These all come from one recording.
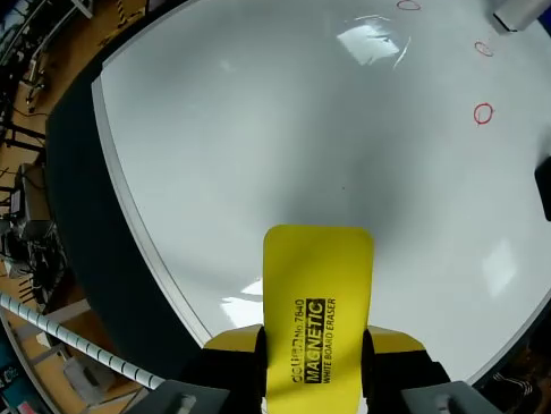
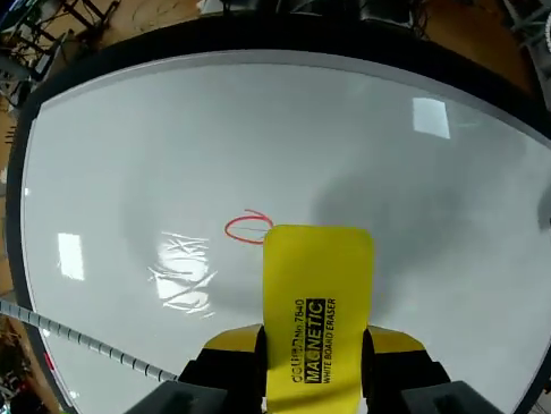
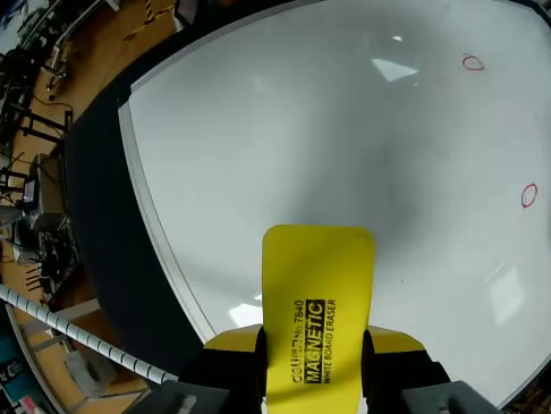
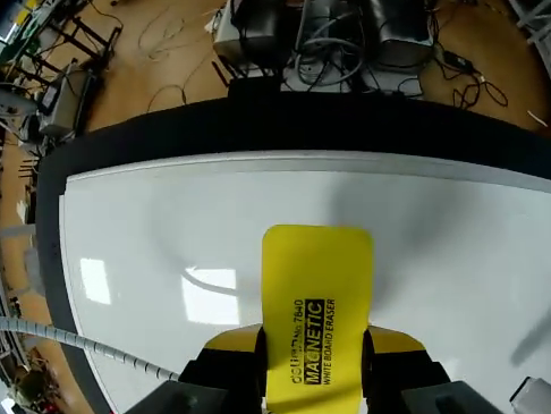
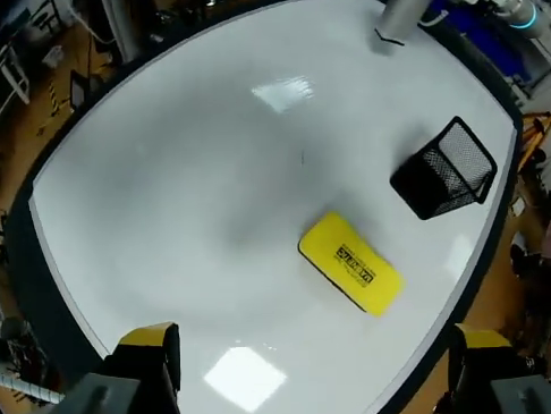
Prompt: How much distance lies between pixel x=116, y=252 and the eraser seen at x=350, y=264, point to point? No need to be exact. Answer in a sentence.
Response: The real-world distance between pixel x=116, y=252 and the eraser seen at x=350, y=264 is approximately 258 mm.

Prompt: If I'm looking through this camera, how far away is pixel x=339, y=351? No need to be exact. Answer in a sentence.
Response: Seen from the camera, pixel x=339, y=351 lies at a depth of 211 mm.

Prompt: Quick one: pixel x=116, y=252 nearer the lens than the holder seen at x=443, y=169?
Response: Nope

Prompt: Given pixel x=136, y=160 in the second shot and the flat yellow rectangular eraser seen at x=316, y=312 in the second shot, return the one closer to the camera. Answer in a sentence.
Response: Between pixel x=136, y=160 in the second shot and the flat yellow rectangular eraser seen at x=316, y=312 in the second shot, the one that comes first in depth is the flat yellow rectangular eraser seen at x=316, y=312 in the second shot.

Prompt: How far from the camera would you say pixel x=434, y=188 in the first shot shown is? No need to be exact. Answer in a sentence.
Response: Pixel x=434, y=188 in the first shot shown is at a depth of 169 mm.

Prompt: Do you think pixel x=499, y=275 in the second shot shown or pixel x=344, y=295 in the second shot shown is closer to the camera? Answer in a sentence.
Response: When pixel x=499, y=275 in the second shot shown and pixel x=344, y=295 in the second shot shown are compared by distance to the camera, the closer is pixel x=344, y=295 in the second shot shown.

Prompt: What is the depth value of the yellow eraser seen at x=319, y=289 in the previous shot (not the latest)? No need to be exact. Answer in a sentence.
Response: The distance from the camera to the yellow eraser seen at x=319, y=289 in the previous shot (not the latest) is 90 mm.

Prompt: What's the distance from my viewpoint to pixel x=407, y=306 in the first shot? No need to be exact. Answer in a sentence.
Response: The range from the camera to pixel x=407, y=306 in the first shot is 166 mm.

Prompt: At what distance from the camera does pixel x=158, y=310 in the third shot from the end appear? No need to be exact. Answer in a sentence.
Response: From the lens, pixel x=158, y=310 in the third shot from the end is about 192 mm away.

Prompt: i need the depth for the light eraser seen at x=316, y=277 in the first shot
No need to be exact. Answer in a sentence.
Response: The light eraser seen at x=316, y=277 in the first shot appears at a camera distance of 88 mm.

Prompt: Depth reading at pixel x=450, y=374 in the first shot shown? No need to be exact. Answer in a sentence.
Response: The camera sees pixel x=450, y=374 in the first shot shown at a depth of 154 mm.

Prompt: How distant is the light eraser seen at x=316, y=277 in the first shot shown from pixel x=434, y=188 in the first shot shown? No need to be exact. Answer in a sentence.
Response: Taking depth into account, pixel x=434, y=188 in the first shot shown and the light eraser seen at x=316, y=277 in the first shot shown are 149 mm apart.

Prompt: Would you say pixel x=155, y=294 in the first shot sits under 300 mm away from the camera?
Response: Yep

